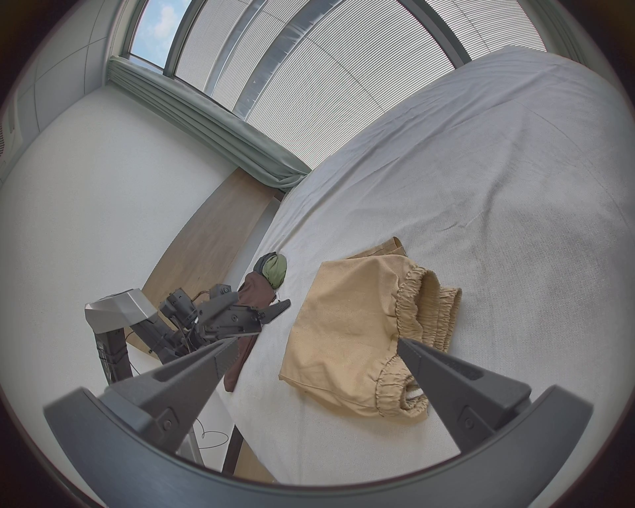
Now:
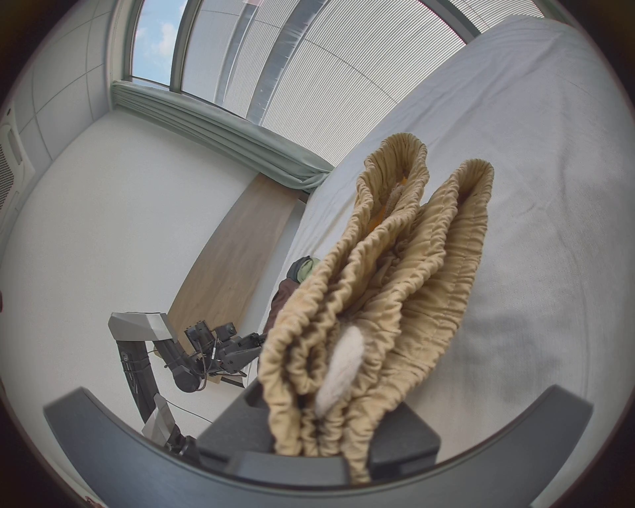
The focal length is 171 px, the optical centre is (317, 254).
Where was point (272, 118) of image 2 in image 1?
[260, 113]
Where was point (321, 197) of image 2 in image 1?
[294, 198]
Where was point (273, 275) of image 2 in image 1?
[241, 267]
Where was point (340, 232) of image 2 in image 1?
[305, 232]
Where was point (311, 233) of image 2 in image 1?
[281, 231]
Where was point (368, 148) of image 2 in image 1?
[341, 159]
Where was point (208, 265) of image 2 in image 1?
[179, 253]
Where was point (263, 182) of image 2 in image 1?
[240, 177]
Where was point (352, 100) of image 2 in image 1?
[336, 109]
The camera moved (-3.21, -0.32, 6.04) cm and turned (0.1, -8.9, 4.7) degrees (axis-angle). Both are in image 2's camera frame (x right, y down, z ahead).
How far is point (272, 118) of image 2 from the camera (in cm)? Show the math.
Same point in image 1: (260, 113)
Lens distortion: too large to triangulate
Depth ≈ 101.4 cm
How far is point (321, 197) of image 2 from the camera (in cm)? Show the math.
Same point in image 1: (294, 198)
Lens distortion: small
With the camera's turn undone = (294, 198) rotated by (-0.1, 8.9, -4.7) degrees = (316, 200)
Parallax in x = 316 - 321 = -5 px, too small to triangulate
Depth ≈ 103.9 cm
